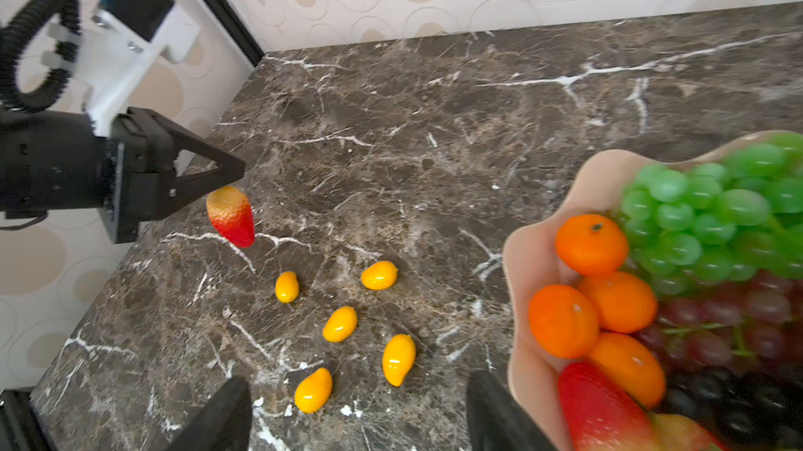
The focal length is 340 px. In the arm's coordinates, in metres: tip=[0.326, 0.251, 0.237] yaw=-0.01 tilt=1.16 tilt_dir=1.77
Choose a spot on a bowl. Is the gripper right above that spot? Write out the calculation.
Bowl: at (525, 259)
Where the gripper would land: (481, 440)
Error right in the image ≈ 0.064 m
Error up in the image ≈ 0.102 m
Image right, in the arm's axes = (cos(yaw), sin(yaw)) = (cos(-0.01), sin(-0.01)) = (1.000, -0.010)
Image up, in the arm's axes = (-sin(yaw), cos(yaw)) = (0.010, 1.000)
Move = error right × image right + error up × image up = 0.064 × (1.000, -0.010) + 0.102 × (0.010, 1.000) = (0.065, 0.101) m
New position = tip + move = (0.326, 0.251) + (0.065, 0.101) = (0.391, 0.352) m
Length of the move = √(0.065² + 0.101²) = 0.120 m
Lined up (within 0.02 m)? 0.120 ≥ 0.02, so no
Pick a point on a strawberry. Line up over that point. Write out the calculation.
Strawberry: at (232, 215)
Where the gripper would land: (481, 440)
Error right in the image ≈ -0.155 m
Error up in the image ≈ 0.148 m
Image right, in the arm's axes = (cos(yaw), sin(yaw)) = (cos(-0.01), sin(-0.01)) = (1.000, -0.010)
Image up, in the arm's axes = (-sin(yaw), cos(yaw)) = (0.010, 1.000)
Move = error right × image right + error up × image up = -0.155 × (1.000, -0.010) + 0.148 × (0.010, 1.000) = (-0.154, 0.150) m
New position = tip + move = (0.326, 0.251) + (-0.154, 0.150) = (0.172, 0.401) m
Length of the move = √((-0.154)² + 0.150²) = 0.215 m
Lined up to begin with (within 0.02 m)? 0.215 ≥ 0.02, so no
